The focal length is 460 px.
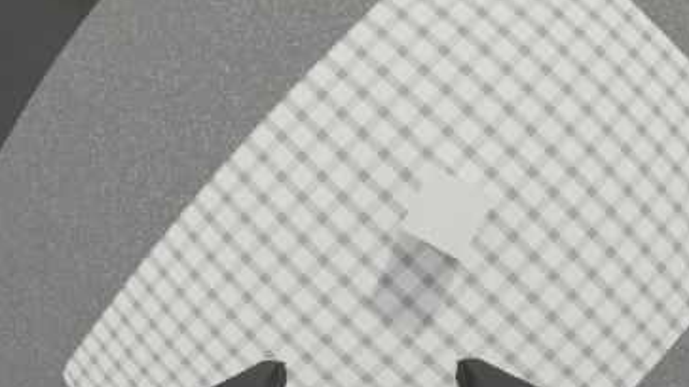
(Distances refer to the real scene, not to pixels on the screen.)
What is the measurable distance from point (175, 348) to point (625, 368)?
0.219 meters

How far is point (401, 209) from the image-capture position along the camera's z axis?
19.3cm

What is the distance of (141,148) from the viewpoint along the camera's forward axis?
217 millimetres

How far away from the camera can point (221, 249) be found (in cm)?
20.7

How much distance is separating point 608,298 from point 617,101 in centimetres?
9.0

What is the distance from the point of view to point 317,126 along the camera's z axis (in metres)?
0.200

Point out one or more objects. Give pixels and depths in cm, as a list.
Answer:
- cube [446,213]: 16.4 cm

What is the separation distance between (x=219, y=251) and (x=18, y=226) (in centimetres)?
14.8

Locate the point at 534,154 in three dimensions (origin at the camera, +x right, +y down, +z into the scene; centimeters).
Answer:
(8.1, -1.6, 18.3)

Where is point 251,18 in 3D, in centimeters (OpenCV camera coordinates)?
(-4.6, -8.5, 20.8)

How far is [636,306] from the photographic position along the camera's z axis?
0.173 meters

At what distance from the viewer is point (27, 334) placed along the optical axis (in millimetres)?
233

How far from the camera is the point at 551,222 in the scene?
18.1 cm

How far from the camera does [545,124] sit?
7.17 inches
